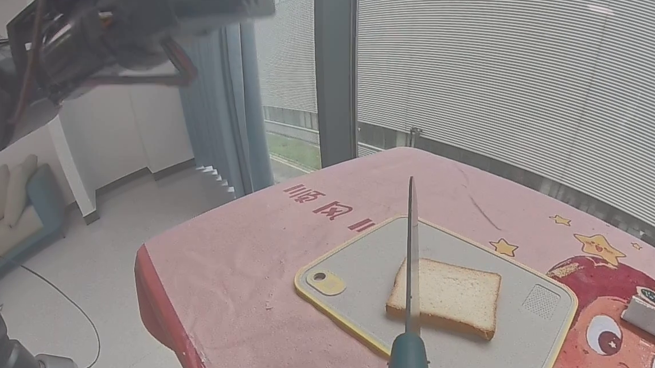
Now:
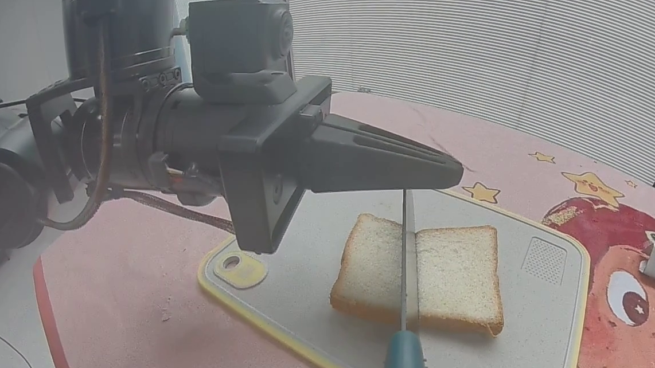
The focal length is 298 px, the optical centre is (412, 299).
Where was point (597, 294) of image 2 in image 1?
[578, 329]
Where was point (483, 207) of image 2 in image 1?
[501, 258]
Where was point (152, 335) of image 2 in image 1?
[258, 316]
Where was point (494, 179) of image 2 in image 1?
[515, 236]
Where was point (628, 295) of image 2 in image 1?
[605, 333]
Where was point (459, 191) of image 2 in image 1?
[486, 244]
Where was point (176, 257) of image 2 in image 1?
[275, 266]
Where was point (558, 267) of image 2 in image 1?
[550, 307]
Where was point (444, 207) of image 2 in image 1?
[471, 254]
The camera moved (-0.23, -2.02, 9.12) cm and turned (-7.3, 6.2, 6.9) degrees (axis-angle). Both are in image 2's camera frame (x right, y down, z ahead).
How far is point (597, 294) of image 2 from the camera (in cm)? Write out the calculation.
Same point in image 1: (578, 329)
Lens distortion: too large to triangulate
Estimated depth ≈ 20.5 cm
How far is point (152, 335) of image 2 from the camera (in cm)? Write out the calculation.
Same point in image 1: (258, 316)
Lens distortion: too large to triangulate
Estimated depth ≈ 15.4 cm
